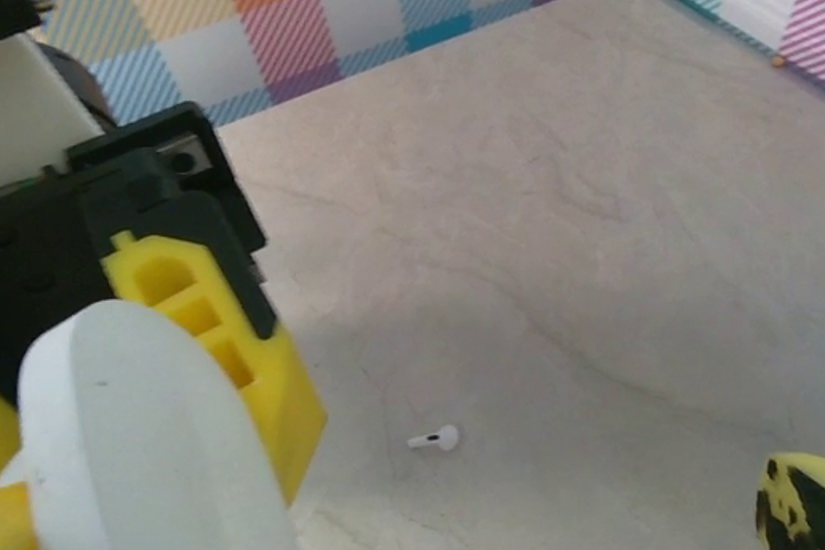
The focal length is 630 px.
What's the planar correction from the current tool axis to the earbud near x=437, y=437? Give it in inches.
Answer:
left: 0.2 and down: 8.1
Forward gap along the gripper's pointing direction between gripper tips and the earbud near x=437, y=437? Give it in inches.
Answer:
9.3
